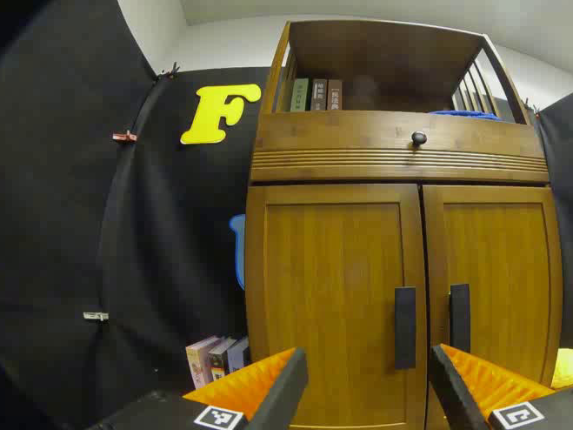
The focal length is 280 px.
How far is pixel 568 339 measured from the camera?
0.54 meters

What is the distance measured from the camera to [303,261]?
1.363ft

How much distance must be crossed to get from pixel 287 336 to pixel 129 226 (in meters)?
0.78

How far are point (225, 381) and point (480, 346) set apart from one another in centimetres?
42.8

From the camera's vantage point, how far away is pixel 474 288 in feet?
1.14

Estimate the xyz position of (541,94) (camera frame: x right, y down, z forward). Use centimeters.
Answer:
(179.7, -108.1, 122.6)

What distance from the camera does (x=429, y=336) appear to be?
13.95 inches

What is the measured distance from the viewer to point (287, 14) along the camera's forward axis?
1.72 meters

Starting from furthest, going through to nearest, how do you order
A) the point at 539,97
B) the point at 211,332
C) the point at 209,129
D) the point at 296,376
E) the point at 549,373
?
the point at 539,97 > the point at 209,129 > the point at 211,332 > the point at 549,373 > the point at 296,376

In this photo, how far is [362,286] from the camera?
0.39 metres

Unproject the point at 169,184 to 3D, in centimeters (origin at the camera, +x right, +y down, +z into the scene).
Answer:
(-43.0, -11.8, 93.9)

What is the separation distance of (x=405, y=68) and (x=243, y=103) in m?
0.62

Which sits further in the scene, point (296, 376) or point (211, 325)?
point (211, 325)

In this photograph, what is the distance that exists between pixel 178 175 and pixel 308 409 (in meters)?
0.88

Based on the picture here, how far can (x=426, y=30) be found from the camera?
0.55 m

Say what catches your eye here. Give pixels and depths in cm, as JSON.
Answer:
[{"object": "dark vertical handle", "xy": [405, 326], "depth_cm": 33.4}, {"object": "wooden shoe cabinet", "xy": [402, 161], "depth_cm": 41.4}]

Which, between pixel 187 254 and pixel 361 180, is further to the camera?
pixel 187 254

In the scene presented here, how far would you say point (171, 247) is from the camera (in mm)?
895
